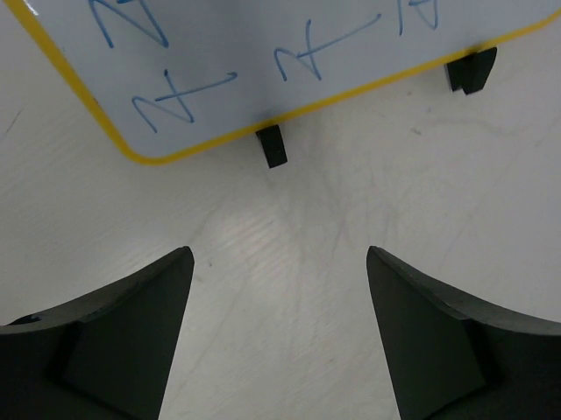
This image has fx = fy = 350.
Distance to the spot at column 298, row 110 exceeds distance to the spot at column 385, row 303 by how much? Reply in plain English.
8.7 cm farther.

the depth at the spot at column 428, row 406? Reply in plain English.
I'd say 8.8 cm.

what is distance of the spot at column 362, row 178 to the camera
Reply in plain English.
25.8 cm, roughly.

